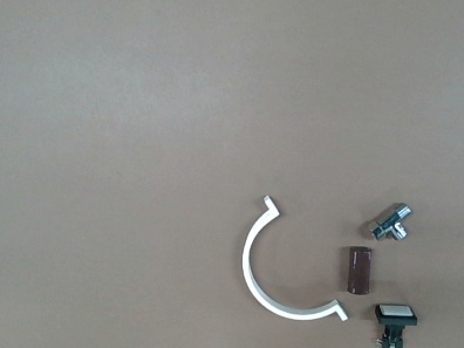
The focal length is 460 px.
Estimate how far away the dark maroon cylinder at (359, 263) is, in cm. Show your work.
Real size ~ 6.4 cm
Edges: (358, 293), (360, 246)
Size in the image = sqrt((360 - 358)**2 + (293 - 246)**2) = 47 px
Depth = focal length * real size / size in the image = 460 * 6.4 / 47 = 62.6 cm
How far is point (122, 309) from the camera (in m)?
0.659
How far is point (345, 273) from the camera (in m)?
0.634
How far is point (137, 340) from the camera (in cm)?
66.5
